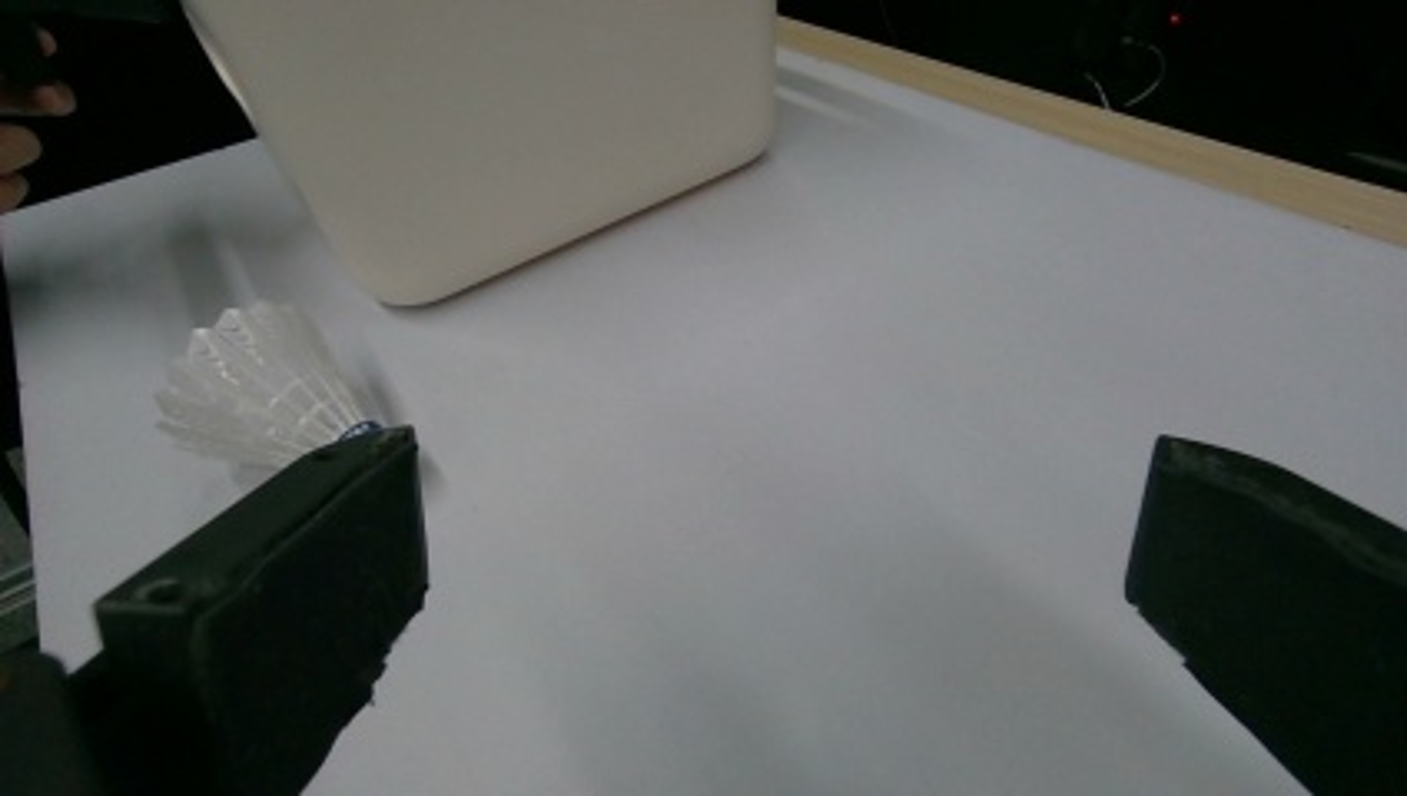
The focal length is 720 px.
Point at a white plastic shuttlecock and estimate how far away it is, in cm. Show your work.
Position in the image: (257, 402)
Edge pixels: (180, 444), (326, 352)
Size in the image = √((326 − 180)² + (444 − 352)²) = 173 px
True size ≈ 5.7 cm
Distance = focal length × true size ÷ size in the image = 720 × 5.7 ÷ 173 = 23.7 cm
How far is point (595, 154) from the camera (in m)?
0.34
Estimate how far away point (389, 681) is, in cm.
20.9
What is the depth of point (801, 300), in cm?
31.8
